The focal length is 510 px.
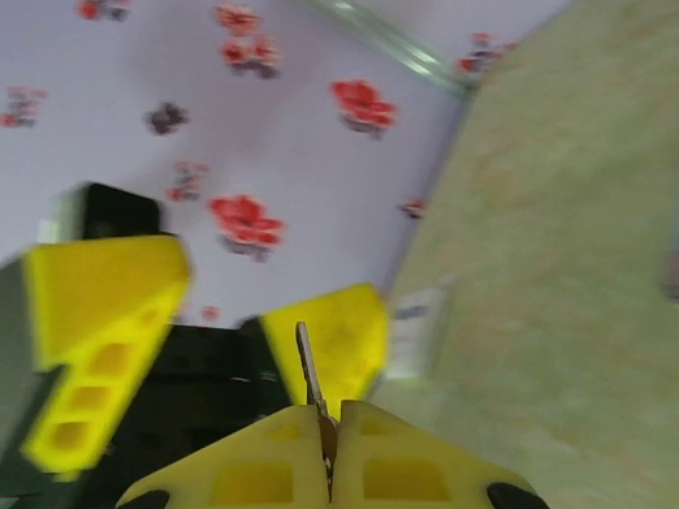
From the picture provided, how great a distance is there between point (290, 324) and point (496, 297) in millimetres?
308

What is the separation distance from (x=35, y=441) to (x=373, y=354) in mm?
118

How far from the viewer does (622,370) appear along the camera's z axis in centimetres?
31.8

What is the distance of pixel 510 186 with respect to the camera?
0.551 meters

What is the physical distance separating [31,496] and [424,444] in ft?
0.360

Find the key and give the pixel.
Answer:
(307, 367)

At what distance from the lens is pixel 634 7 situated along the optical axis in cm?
49.7

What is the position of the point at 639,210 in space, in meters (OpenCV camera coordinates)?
(0.213, -0.032, 0.366)

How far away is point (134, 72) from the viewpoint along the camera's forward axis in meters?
0.725

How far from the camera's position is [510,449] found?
0.370 m

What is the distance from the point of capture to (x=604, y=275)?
0.368 meters

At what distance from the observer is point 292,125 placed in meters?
0.789

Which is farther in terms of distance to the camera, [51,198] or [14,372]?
[51,198]

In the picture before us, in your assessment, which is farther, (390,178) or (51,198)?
(390,178)

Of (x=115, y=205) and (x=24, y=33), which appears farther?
(x=24, y=33)

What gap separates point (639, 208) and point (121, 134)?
2.125 ft

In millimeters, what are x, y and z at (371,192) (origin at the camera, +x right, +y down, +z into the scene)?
(51, -101, 817)

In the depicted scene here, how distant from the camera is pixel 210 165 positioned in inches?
29.37
